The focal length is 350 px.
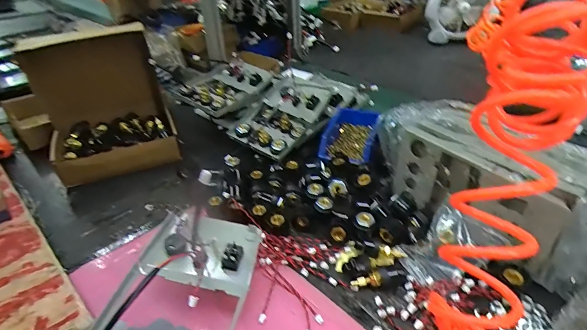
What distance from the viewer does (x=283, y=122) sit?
2.721ft

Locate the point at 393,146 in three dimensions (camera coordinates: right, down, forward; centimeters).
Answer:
(17.0, -3.2, 60.2)

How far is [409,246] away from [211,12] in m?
1.00

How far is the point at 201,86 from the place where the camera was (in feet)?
2.89

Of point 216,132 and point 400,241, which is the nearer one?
point 400,241

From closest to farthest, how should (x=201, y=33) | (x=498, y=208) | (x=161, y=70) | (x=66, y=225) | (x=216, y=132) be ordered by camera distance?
(x=498, y=208)
(x=66, y=225)
(x=216, y=132)
(x=161, y=70)
(x=201, y=33)

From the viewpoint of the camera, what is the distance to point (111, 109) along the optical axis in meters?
0.99

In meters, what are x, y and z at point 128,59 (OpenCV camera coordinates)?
(-0.368, -0.235, 0.787)

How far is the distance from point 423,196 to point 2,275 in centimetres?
64.7

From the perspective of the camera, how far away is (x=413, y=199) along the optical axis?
0.62m

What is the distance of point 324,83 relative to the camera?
0.92m

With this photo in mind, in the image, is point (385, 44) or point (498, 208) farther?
point (385, 44)

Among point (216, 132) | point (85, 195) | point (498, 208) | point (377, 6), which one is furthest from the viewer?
point (377, 6)

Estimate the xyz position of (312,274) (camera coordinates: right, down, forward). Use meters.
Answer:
(0.027, 0.160, 0.516)

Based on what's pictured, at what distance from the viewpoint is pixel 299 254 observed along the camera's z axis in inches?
20.94

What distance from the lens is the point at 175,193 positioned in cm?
70.8

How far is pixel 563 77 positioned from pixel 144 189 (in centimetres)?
66.4

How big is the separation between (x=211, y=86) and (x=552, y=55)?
0.76 metres

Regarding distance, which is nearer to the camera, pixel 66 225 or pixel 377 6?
pixel 66 225

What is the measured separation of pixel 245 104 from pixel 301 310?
22.37 inches

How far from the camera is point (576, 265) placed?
0.47 metres

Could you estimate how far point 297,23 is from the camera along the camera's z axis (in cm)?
141.8

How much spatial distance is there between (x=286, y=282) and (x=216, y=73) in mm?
643
